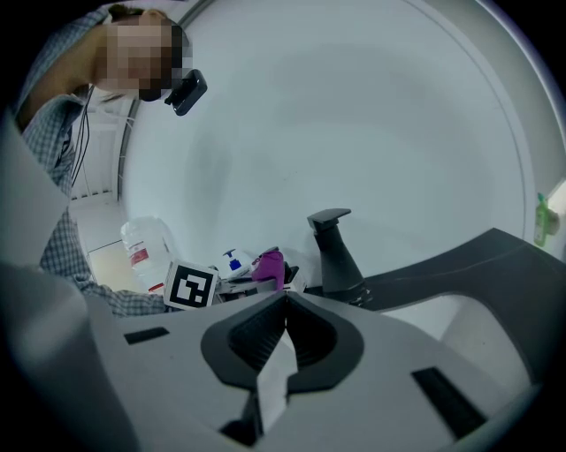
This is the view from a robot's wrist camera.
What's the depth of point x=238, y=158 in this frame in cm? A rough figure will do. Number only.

32

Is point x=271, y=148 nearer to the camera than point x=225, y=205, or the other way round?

point x=271, y=148

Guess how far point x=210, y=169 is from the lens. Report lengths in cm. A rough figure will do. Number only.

37

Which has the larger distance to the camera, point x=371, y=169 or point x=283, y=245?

point x=283, y=245

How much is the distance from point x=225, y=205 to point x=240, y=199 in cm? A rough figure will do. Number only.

7

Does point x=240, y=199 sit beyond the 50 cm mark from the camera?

no

